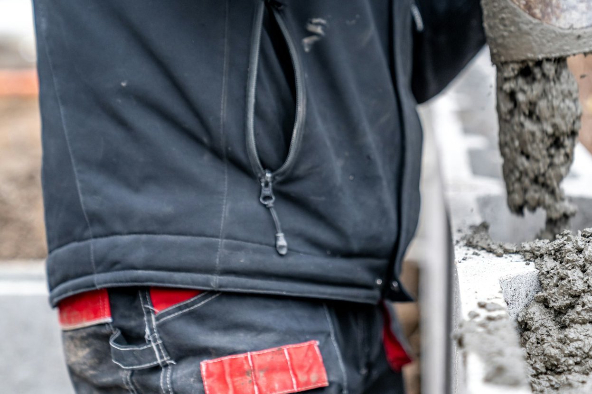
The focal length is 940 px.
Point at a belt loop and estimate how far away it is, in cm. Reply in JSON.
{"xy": [143, 349], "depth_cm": 104.2}
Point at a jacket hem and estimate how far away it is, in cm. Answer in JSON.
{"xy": [215, 286], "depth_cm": 104.2}
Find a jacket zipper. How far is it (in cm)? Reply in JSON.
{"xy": [250, 117], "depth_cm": 105.3}
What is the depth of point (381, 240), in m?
1.148
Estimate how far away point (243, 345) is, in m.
1.058
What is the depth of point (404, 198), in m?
1.186
